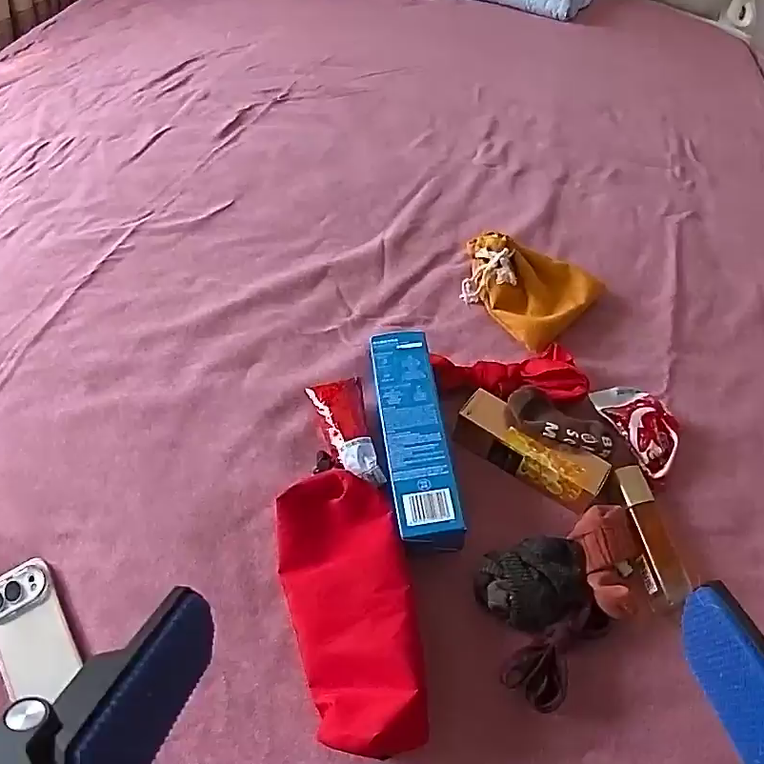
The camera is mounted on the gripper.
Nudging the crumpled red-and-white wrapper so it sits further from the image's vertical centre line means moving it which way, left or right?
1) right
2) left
1
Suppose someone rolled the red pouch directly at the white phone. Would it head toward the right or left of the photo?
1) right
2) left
2
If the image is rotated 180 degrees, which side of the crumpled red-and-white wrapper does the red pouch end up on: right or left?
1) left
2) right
2
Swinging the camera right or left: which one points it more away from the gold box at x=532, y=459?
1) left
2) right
1
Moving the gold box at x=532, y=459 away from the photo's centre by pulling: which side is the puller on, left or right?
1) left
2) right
2
